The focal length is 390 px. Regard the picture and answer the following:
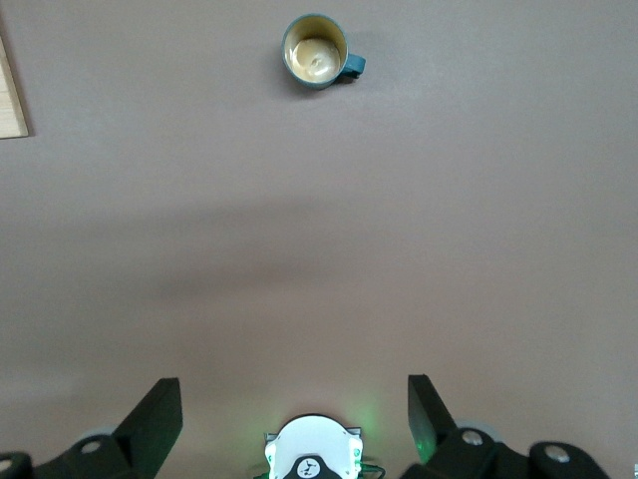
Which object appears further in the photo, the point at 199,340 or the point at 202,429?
the point at 202,429

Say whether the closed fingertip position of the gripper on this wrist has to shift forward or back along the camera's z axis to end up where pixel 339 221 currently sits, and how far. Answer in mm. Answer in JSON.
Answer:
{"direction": "forward", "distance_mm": 459}

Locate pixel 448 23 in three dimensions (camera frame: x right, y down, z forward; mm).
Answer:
(181, -311, 547)

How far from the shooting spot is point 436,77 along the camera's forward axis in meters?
0.566

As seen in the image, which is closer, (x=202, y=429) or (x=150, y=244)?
(x=150, y=244)

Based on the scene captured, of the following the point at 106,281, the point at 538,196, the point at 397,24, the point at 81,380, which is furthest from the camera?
the point at 81,380

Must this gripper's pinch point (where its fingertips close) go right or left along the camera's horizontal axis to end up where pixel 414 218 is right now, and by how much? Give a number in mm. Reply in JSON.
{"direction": "right", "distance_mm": 160}

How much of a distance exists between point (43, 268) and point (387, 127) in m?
0.613

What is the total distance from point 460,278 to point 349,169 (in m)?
0.262

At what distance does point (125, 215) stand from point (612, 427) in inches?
37.60

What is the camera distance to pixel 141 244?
63.4 centimetres

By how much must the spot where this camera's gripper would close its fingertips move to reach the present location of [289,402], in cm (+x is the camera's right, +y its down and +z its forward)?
(-4.8, 23.8, 54.6)

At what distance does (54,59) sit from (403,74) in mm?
515

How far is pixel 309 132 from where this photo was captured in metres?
0.589

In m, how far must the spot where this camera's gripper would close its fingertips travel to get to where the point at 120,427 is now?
0.070

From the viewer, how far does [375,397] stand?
2.317 feet

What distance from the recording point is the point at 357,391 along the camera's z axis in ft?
2.308

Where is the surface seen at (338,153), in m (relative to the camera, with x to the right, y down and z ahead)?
(0.026, -0.135, 0.596)

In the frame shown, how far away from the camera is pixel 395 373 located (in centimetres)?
69.3

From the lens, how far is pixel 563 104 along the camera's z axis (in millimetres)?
574

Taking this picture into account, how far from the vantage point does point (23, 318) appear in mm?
668

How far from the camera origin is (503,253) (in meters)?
0.635

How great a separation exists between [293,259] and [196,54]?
34.3 cm

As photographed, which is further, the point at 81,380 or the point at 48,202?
the point at 81,380

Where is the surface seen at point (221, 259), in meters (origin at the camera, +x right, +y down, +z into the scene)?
(-0.165, 0.031, 0.640)

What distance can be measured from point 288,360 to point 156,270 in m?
0.276

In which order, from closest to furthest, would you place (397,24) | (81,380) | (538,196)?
1. (397,24)
2. (538,196)
3. (81,380)
